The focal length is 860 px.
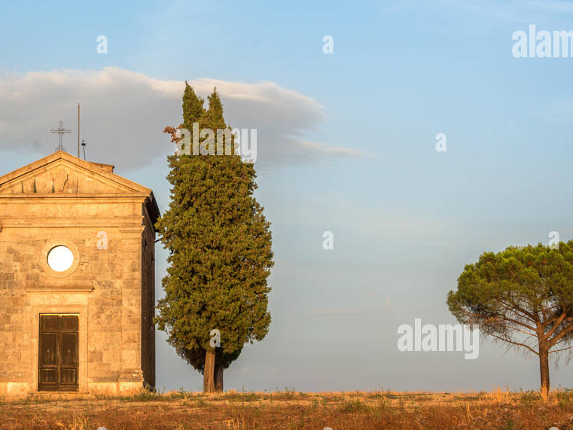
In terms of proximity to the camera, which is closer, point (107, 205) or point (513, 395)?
point (513, 395)

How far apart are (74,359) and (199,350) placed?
18.4ft

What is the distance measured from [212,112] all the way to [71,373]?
11.8 meters

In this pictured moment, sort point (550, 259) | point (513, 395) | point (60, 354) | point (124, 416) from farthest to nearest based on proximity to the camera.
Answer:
point (550, 259) → point (60, 354) → point (513, 395) → point (124, 416)

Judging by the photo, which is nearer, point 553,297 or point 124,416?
point 124,416

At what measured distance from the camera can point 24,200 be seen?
102 ft

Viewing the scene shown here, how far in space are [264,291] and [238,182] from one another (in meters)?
4.33

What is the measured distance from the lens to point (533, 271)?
3790 cm

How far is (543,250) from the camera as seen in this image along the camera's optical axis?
126 ft

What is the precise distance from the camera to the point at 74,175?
103ft

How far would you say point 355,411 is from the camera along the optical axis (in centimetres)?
2077

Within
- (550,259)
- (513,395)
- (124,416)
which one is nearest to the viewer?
(124,416)

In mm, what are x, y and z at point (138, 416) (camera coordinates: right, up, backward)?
(-3392, -4627, -19799)

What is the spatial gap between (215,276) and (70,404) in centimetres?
878

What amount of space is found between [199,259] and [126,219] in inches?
121

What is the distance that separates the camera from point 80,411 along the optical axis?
21.3 metres

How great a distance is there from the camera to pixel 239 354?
34096mm

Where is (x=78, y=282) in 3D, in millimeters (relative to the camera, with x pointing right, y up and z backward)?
(-7470, -2444, -30670)

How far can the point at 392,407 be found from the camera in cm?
2193

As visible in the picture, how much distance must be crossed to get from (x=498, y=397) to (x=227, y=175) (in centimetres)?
1343

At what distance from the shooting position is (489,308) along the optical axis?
39062 millimetres

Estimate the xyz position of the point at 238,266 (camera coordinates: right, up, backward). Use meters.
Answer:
(-1.81, -1.94, -32.29)
